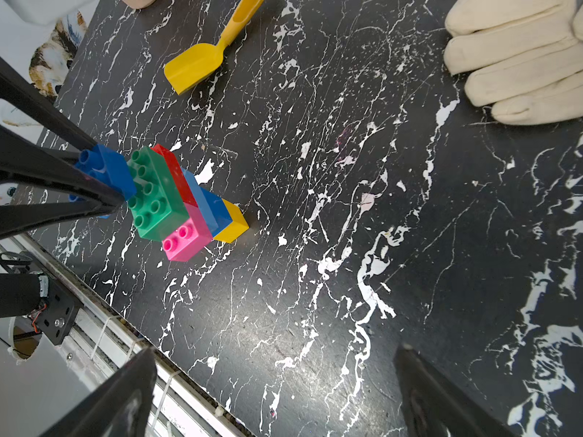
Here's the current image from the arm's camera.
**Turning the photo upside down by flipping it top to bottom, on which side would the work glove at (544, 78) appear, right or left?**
Right

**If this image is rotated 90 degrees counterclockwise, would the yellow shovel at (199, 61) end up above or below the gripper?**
Below

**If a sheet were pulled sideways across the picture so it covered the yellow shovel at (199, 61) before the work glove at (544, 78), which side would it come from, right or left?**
Left

